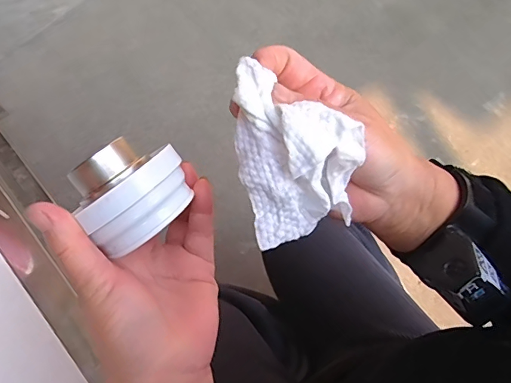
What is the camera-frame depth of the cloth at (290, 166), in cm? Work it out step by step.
Edge pixels: (261, 65), (261, 251)
Physical span across the line of sight ≈ 9.4 cm
Apparent span = 251 − 65 = 186 px
Focal length ≈ 440 px
Distance from the camera = focal length × physical span / apparent span = 440 × 9.4 / 186 = 22.2 cm
